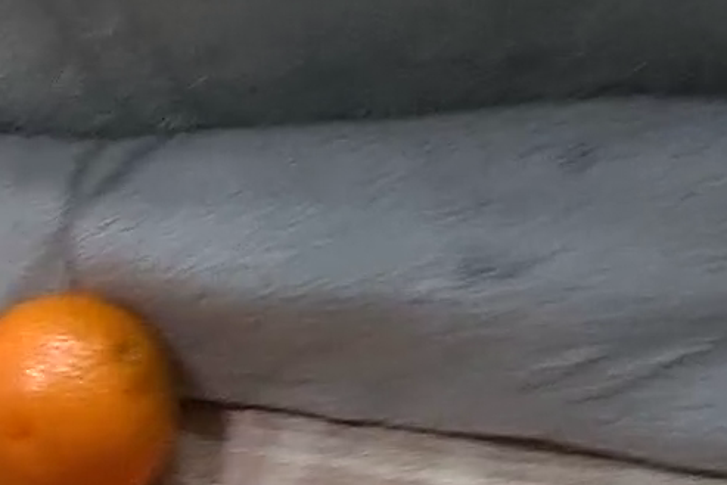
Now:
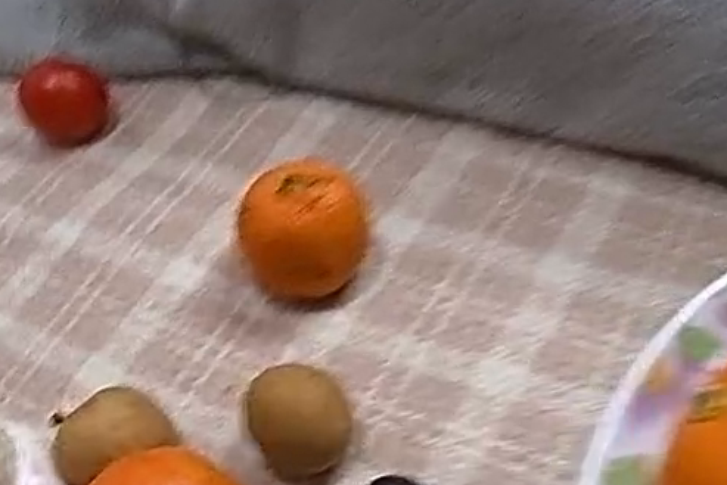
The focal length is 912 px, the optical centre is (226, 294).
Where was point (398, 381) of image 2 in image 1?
out of view
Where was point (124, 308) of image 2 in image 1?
out of view
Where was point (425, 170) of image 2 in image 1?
out of view
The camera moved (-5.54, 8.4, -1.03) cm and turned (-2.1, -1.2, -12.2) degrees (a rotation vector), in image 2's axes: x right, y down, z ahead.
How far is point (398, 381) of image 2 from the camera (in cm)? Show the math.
Same point in image 1: out of view, so can't triangulate
Estimated depth: about 22.3 cm
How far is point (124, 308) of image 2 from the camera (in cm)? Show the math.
Same point in image 1: out of view, so can't triangulate
Estimated depth: about 26.3 cm
